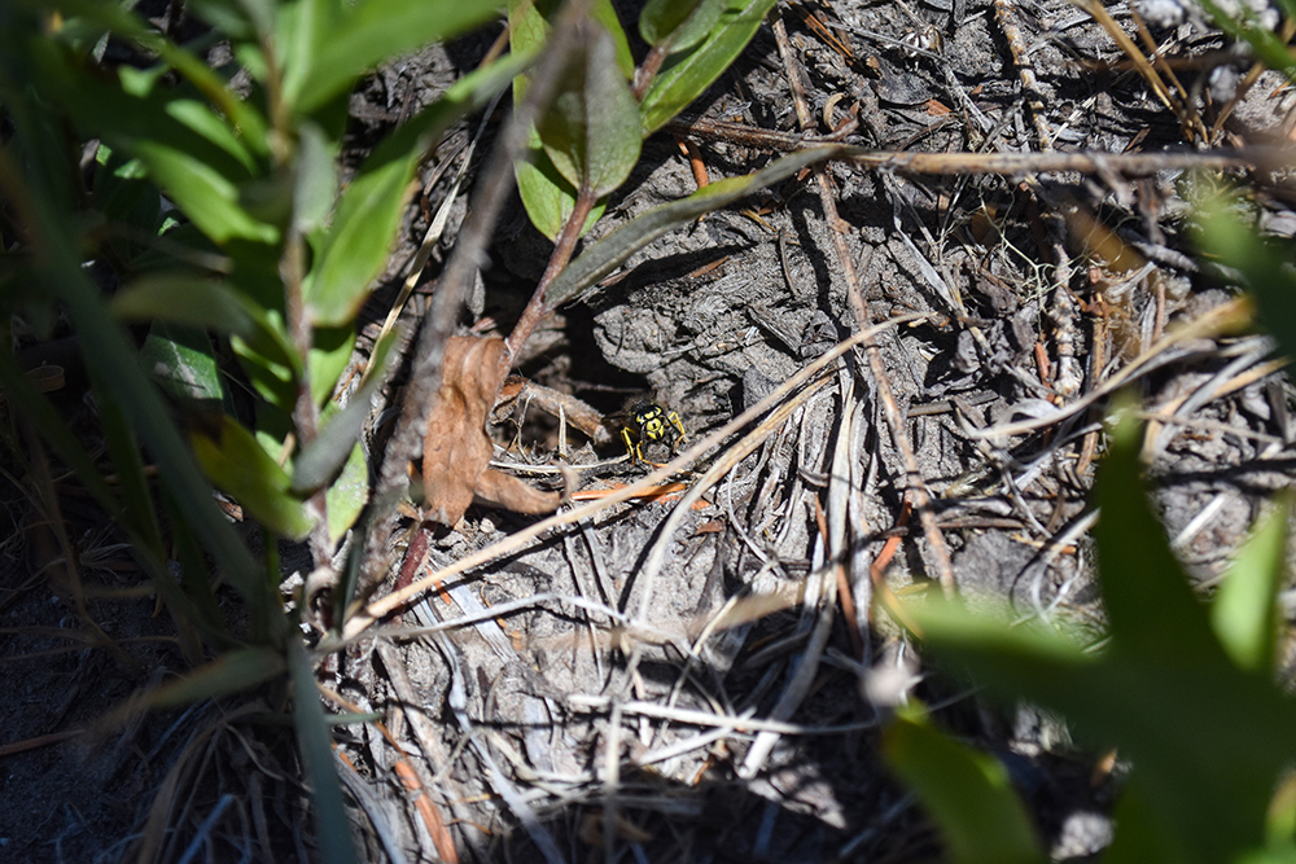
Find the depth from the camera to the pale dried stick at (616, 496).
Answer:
I'd say 153 millimeters.
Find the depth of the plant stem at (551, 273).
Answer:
I'd say 148 millimeters.
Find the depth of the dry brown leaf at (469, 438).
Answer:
I'd say 153 millimeters.
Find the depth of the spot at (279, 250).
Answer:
I'd say 111 millimeters.
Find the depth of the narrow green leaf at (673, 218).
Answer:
I'd say 135 millimeters.
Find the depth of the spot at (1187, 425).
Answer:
I'd say 135 millimeters.
